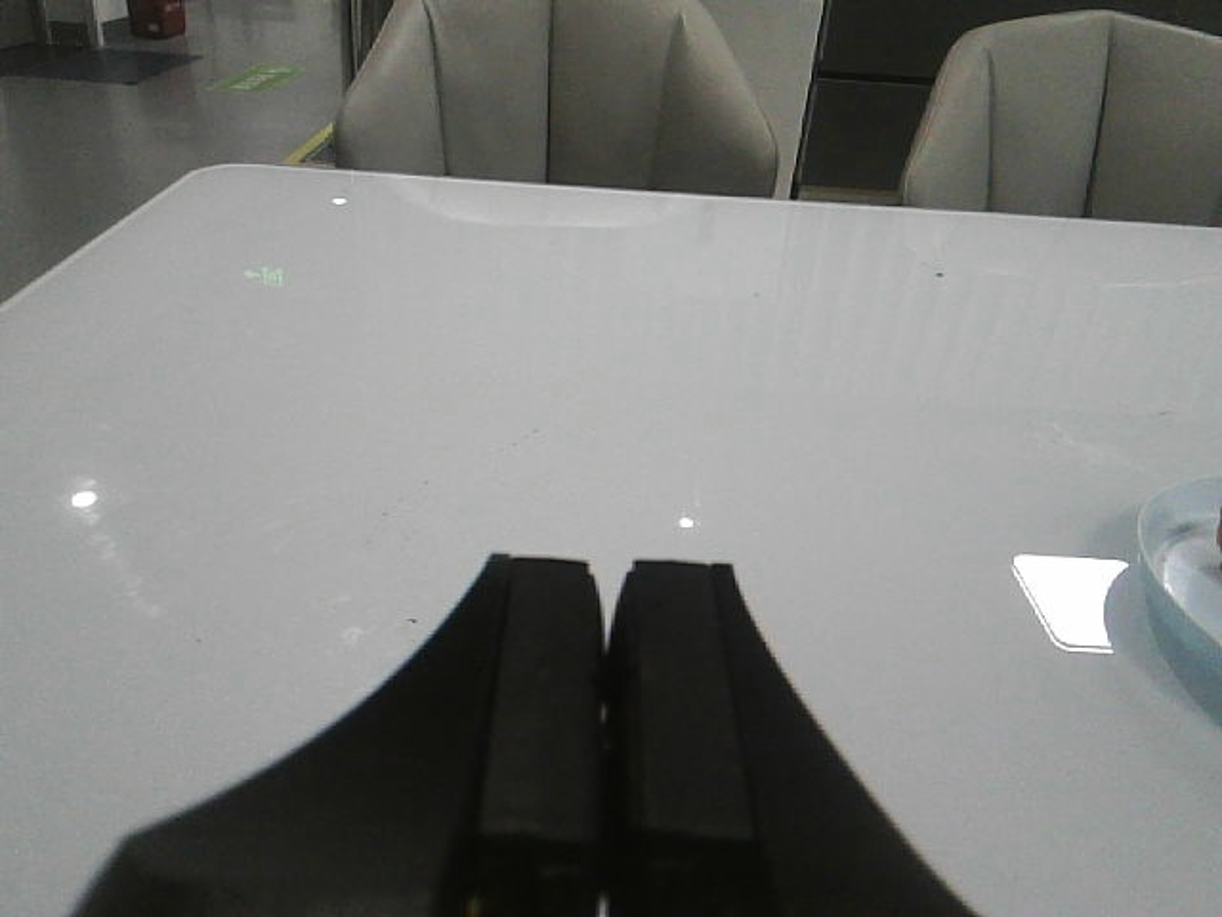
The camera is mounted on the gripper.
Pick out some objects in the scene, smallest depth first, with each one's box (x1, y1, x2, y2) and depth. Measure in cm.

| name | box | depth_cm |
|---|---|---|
| light blue bowl | [1138, 478, 1222, 678] | 41.7 |
| gray upholstered chair | [901, 11, 1222, 225] | 102.5 |
| gray upholstered chair | [336, 0, 777, 195] | 108.0 |

